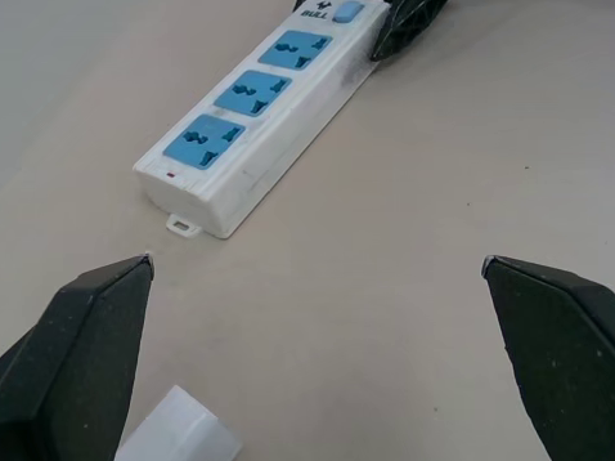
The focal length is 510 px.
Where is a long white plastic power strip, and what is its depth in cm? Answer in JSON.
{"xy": [215, 164], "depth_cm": 25.2}
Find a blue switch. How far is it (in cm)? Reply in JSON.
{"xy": [344, 14], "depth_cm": 29.1}
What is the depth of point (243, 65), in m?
0.297
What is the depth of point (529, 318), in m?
0.087
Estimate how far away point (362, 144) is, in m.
0.278
